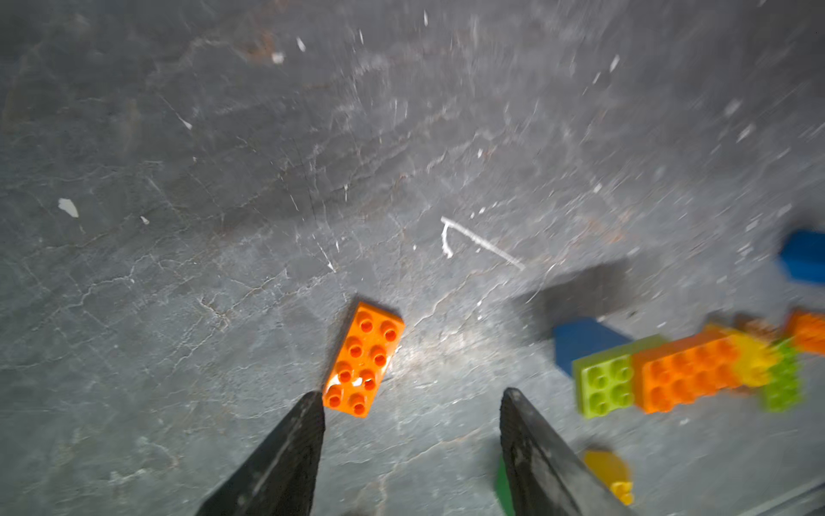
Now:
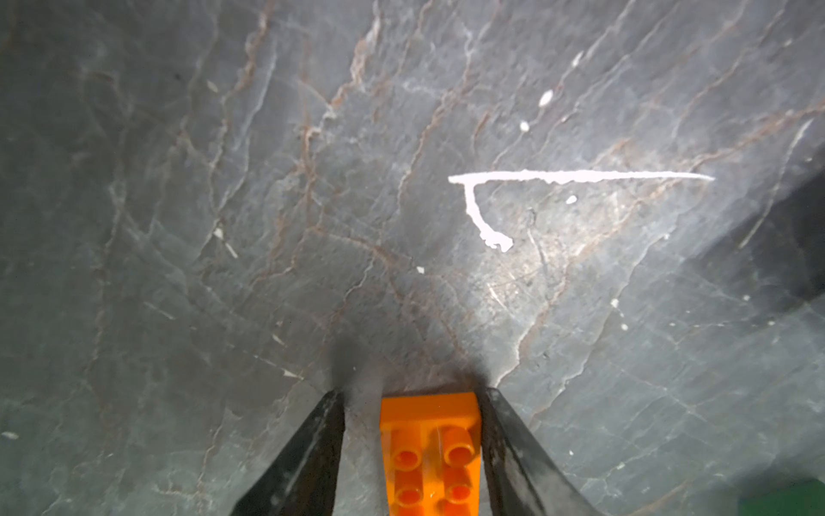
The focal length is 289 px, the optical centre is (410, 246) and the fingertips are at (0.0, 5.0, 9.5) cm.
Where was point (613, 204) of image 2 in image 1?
[490, 260]
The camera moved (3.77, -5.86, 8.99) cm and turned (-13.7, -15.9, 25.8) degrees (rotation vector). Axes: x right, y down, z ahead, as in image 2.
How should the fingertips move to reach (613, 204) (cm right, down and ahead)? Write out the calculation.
Same point in image 1: (490, 260)
Lens distortion: small
Without the rotation = (490, 260) rotated by (13.7, 15.9, -25.8) degrees = (569, 127)
Disparity in y = 127 − 204 = -77 px
Pixels from centre = 127 − 246 = -119 px
Depth = (focal length × move down − pixels from centre × move ahead) ÷ disparity = (289 × (-5.86) − (-119) × 8.99) ÷ (-77) = (-1693.54 − (-1069.81)) ÷ (-77) = -623.73 ÷ (-77) = 8.1 cm
Right of the camera = (x − centre x) × depth ÷ focal length = (613 − 410) × 8.1 ÷ 289 = 5.7 cm
Down from the camera = (y − centre y) × depth ÷ focal length = (204 − 246) × 8.1 ÷ 289 = -1.2 cm
From the fingertips = (right, down, depth) − fingertips = (5.7, -1.2, 8.1) − (0.0, 5.0, 9.5) = (5.7, -6.2, -1.4) cm
Between the fingers? no
